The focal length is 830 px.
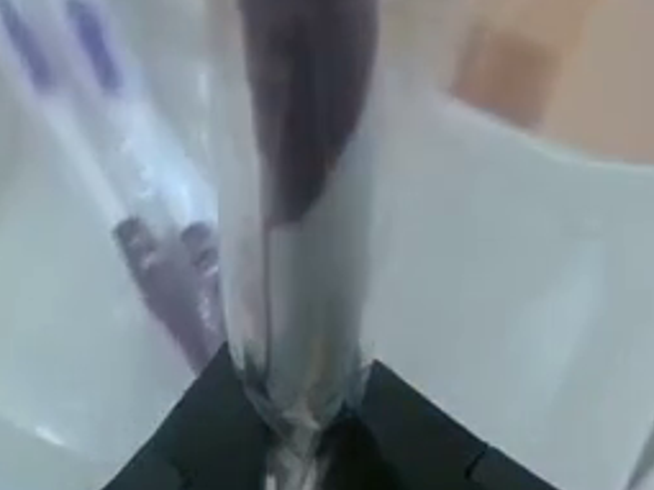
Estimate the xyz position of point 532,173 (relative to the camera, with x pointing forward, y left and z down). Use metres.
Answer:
(0.213, -0.050, -0.018)

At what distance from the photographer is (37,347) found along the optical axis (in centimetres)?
23.4

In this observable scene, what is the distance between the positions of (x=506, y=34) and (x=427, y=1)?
0.026 m

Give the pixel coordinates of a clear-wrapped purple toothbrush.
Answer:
[291, 47]

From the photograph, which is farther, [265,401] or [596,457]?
[596,457]

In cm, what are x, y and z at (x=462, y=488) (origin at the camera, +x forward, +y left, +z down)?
(6.9, -1.1, 2.0)

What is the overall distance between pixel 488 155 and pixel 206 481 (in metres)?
0.158

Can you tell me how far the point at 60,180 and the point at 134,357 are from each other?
0.056 meters

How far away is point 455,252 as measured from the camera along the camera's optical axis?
10.04 inches

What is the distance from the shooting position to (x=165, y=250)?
0.721 feet

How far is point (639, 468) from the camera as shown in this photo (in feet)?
0.825

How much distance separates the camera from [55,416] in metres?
0.232

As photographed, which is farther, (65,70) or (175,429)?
(65,70)

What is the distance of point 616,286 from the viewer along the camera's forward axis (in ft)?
0.830

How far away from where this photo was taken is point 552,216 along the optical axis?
0.779 feet

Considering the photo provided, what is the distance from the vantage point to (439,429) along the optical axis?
8.1cm

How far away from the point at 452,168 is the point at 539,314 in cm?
5.0

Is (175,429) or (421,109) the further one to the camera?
(421,109)
